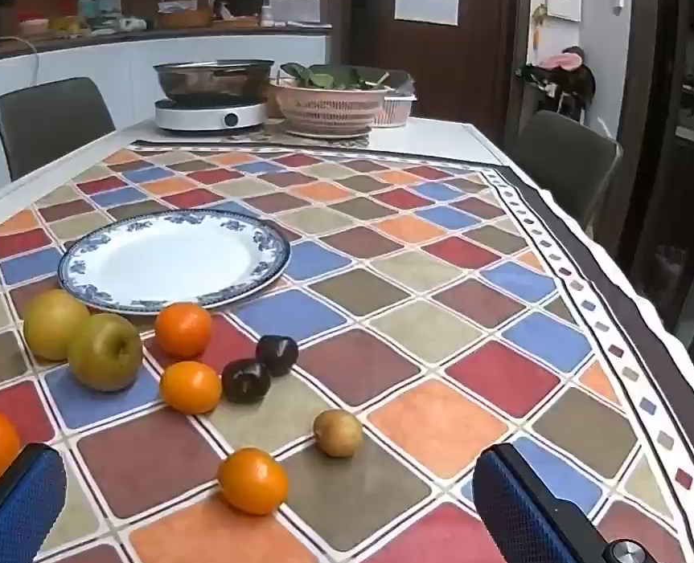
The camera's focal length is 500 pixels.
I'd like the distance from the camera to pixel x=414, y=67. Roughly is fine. About 240 centimetres from the camera.
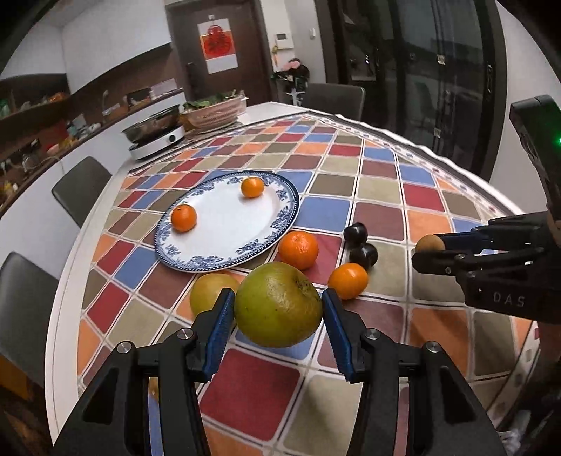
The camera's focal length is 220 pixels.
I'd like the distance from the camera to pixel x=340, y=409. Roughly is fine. About 12 centimetres from the camera.
